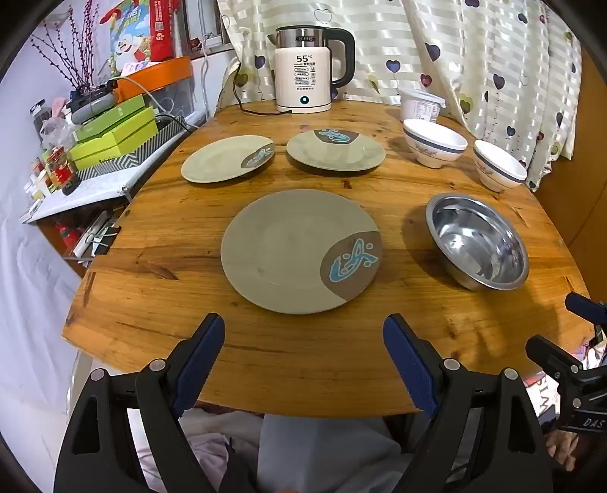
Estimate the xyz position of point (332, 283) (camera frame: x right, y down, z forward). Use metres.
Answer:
(0.025, 0.025, 0.189)

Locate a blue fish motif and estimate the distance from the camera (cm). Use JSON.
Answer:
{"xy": [345, 268], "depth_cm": 19.9}

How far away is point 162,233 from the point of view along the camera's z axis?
24.9 centimetres

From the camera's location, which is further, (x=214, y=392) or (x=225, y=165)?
(x=225, y=165)

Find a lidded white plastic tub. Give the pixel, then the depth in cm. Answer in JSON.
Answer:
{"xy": [420, 104], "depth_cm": 39.5}

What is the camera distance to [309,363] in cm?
15.6

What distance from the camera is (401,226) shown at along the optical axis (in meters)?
0.238

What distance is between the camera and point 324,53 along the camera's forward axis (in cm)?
39.7

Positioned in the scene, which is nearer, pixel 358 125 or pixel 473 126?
pixel 358 125

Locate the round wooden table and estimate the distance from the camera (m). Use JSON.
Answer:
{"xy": [266, 360], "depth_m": 0.158}

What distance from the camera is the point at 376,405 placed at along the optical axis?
132 mm

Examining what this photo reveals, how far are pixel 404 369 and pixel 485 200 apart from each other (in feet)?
1.110

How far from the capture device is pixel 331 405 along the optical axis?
0.443ft

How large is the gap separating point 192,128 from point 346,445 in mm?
789

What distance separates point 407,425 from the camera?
0.238 metres

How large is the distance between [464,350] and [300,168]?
299 millimetres

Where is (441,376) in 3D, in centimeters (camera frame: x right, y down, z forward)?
(4.8, 4.2, 6.1)

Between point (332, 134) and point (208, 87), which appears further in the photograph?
point (208, 87)

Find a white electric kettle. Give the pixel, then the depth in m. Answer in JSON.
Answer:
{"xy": [304, 74], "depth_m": 0.424}

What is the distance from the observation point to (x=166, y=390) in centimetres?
5.6

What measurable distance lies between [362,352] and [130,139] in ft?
1.975
